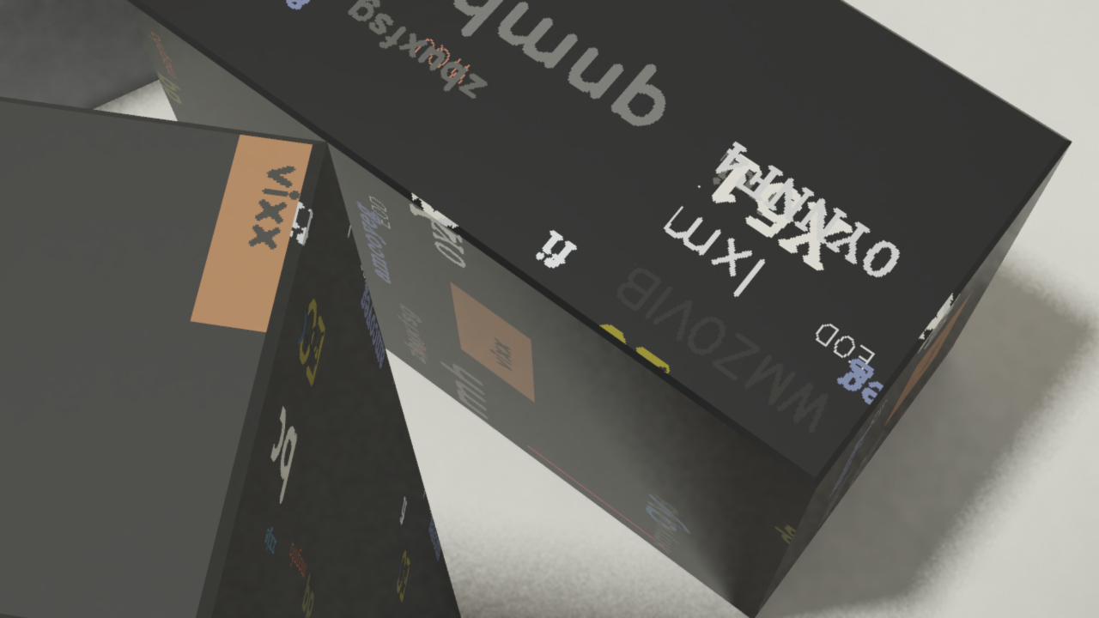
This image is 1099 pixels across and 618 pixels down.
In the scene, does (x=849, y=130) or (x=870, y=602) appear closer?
(x=849, y=130)

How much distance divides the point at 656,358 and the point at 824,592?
0.284 feet

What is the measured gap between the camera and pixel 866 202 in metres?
0.222

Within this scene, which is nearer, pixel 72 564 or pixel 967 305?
pixel 72 564

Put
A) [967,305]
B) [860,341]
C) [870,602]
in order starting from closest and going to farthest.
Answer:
1. [860,341]
2. [967,305]
3. [870,602]

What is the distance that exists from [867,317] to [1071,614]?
0.310 ft

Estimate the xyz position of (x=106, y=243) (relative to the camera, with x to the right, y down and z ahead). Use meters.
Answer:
(-0.031, -0.005, 0.116)

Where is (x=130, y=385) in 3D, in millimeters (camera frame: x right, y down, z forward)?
(-29, 5, 112)

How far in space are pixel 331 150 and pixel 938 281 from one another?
85 millimetres

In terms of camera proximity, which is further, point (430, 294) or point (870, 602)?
point (870, 602)

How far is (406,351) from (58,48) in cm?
8.5

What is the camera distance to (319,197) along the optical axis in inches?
4.73

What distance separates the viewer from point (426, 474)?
290 mm

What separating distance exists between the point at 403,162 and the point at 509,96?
1.8cm

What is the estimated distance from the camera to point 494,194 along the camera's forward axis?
22.3 centimetres

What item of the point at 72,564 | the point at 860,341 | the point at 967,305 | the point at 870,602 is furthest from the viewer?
the point at 870,602

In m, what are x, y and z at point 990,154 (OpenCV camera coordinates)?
(0.060, -0.021, 0.225)

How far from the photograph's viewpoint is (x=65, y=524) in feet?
0.354

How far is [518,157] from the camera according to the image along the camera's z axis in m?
0.225

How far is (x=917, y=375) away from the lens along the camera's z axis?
0.252 m

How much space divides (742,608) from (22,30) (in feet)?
0.529

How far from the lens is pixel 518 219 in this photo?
221 mm

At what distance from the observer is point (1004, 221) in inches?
8.68
